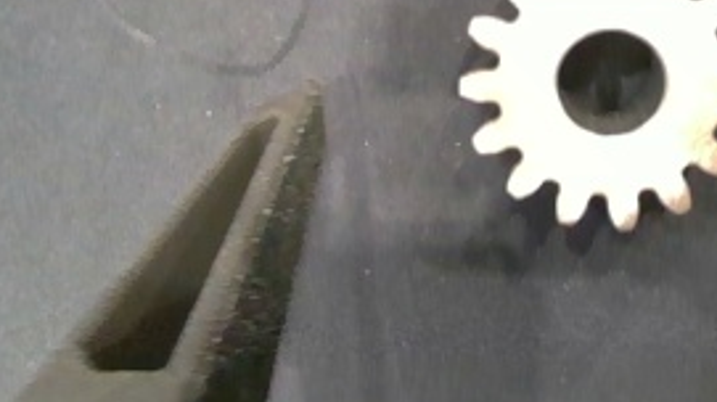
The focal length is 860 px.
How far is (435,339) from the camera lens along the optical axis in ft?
0.513

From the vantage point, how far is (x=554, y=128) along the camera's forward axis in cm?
11.7

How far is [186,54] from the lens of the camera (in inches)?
6.02

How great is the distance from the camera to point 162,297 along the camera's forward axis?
3.72 inches

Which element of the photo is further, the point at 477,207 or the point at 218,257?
the point at 477,207

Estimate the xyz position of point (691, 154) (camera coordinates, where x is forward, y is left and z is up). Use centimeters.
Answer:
(11.3, -4.6, 0.6)

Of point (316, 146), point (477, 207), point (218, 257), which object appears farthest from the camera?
point (477, 207)

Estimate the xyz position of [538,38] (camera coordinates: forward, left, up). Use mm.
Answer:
(114, -25, 22)

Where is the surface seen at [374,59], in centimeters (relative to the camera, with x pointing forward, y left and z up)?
(14.5, -0.3, 2.4)

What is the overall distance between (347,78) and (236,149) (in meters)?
0.038

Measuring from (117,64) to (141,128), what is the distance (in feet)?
0.038

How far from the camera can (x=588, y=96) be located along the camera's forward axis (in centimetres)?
13.7

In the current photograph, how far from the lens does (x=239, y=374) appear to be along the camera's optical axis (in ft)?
0.296

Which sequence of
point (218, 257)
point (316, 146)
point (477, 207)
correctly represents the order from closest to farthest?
point (218, 257), point (316, 146), point (477, 207)

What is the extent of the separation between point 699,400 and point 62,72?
126mm

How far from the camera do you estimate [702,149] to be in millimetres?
112

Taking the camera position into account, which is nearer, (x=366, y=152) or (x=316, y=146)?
(x=316, y=146)

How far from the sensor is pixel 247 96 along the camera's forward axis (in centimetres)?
15.2

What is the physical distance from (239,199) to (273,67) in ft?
0.153

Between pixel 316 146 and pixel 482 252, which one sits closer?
pixel 316 146

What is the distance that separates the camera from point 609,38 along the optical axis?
133mm

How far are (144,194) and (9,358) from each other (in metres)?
0.044
